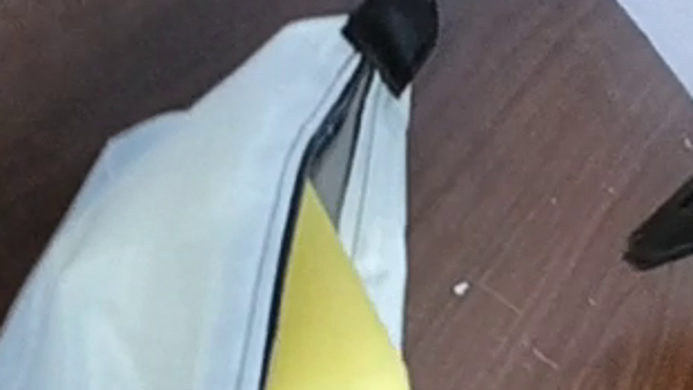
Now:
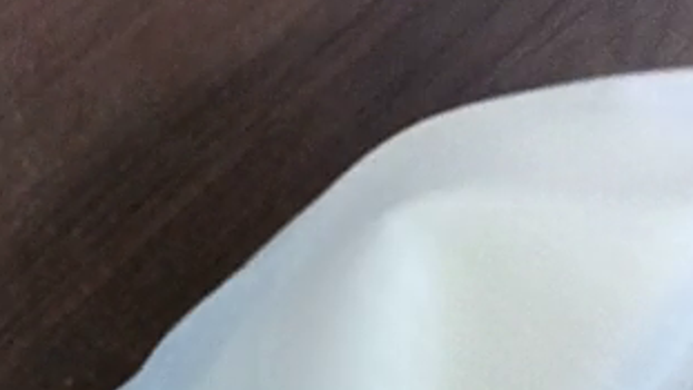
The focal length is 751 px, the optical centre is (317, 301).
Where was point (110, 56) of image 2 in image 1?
[8, 74]
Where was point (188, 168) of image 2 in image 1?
[53, 152]
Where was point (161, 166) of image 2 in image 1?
[35, 148]
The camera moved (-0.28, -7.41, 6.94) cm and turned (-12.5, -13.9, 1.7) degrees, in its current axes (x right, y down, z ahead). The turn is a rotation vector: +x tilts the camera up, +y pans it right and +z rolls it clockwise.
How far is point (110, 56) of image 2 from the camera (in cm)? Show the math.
In image 1: (8, 74)
Lens distortion: too large to triangulate
Depth by eye ≈ 18.1 cm
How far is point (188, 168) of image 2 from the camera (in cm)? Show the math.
In image 1: (53, 152)
Lens distortion: too large to triangulate
Depth by eye ≈ 18.3 cm
